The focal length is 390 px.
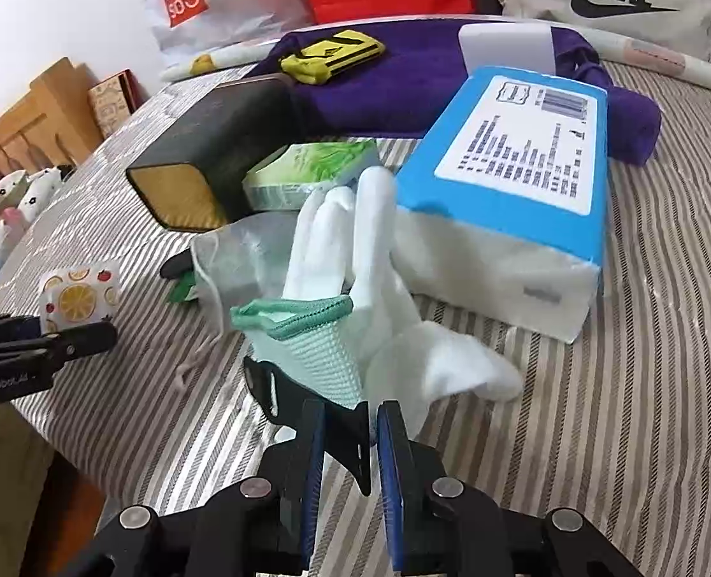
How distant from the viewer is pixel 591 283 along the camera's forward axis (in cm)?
12.2

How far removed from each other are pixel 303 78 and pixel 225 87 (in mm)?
110

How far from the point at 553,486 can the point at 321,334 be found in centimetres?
10.9

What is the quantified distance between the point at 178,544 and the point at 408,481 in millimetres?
52

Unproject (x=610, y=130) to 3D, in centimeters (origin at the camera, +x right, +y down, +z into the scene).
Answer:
(17.3, -11.1, 21.1)

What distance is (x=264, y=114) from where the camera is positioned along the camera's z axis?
0.247 metres

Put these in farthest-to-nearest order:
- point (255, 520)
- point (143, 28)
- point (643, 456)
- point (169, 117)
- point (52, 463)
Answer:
point (52, 463)
point (143, 28)
point (169, 117)
point (643, 456)
point (255, 520)

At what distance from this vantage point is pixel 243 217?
0.246 meters

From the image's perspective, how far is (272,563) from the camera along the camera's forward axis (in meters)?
0.061

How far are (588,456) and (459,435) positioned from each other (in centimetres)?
5.7

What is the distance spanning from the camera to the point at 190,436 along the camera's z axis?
0.559 ft

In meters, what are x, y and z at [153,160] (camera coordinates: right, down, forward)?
(-0.129, -0.084, 0.219)

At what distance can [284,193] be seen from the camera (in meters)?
0.223

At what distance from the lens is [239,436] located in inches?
6.55

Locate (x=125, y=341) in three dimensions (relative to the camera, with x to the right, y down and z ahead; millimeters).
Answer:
(-146, 32, 217)

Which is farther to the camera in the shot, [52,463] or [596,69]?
[52,463]

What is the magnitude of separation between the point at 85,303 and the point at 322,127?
0.718ft

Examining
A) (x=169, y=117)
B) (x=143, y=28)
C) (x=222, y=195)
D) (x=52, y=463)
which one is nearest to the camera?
(x=222, y=195)

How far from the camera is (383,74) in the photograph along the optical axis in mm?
351

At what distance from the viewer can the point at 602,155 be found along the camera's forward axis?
0.145 metres

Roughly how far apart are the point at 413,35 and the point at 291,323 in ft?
1.318

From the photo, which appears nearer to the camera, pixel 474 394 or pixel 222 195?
pixel 474 394
